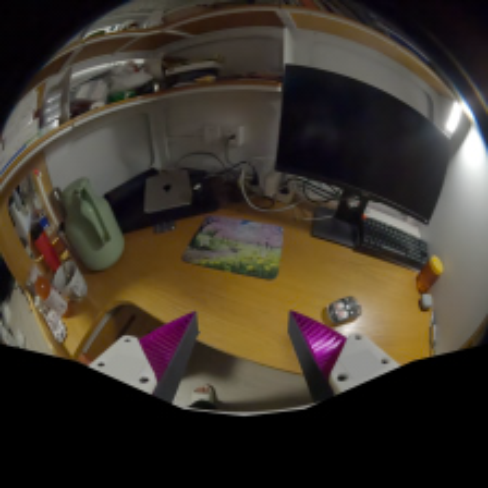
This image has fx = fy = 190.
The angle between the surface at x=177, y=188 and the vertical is 84°.
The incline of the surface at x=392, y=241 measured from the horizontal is 14°.
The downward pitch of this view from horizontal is 45°.
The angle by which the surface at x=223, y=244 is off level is 0°.
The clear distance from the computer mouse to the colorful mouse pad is 15.4 centimetres.
